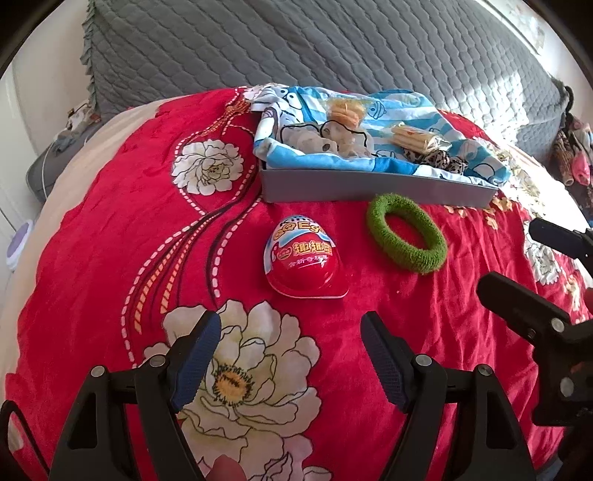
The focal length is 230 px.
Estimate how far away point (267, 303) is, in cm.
16.1
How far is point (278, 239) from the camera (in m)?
0.154
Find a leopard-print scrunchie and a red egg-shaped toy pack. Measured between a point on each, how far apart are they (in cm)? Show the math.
Leopard-print scrunchie: pixel (440, 158), depth: about 21.7 cm
Red egg-shaped toy pack: pixel (304, 259), depth: about 14.2 cm
Gap across the image: about 20.7 cm
Depth gap = 21.7 - 14.2 = 7.5 cm
Straight-line distance = sqrt(gap across the image^2 + depth gap^2) = sqrt(20.7^2 + 7.5^2) = 22.0 cm
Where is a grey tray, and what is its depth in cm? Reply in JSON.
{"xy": [370, 187], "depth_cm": 20.3}
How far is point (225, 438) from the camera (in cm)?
10.3
